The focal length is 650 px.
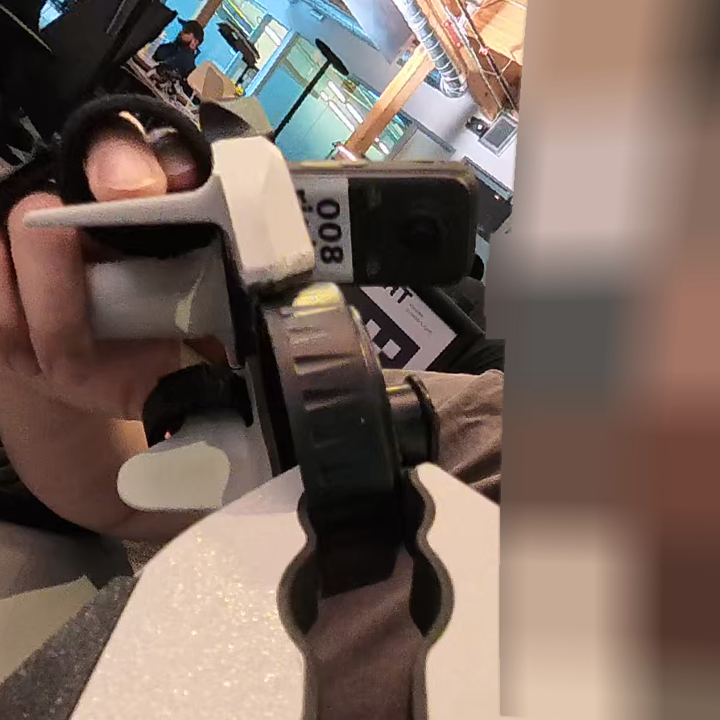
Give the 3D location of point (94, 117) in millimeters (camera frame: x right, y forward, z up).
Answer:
(-64, 176, 54)

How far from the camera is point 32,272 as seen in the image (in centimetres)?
19.6

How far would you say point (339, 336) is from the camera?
0.398 feet

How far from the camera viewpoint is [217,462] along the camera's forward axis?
0.194 meters

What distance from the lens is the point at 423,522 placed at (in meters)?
0.107

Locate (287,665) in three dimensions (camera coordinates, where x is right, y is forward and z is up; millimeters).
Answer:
(-9, 74, -38)

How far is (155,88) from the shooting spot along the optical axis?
15.381 ft

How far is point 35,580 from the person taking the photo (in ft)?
1.338

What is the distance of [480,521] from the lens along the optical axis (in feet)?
0.343

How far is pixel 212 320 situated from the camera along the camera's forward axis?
0.219 m

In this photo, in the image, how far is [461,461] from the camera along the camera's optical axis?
404mm

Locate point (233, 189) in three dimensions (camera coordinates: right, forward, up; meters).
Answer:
(-0.025, 0.141, 0.031)
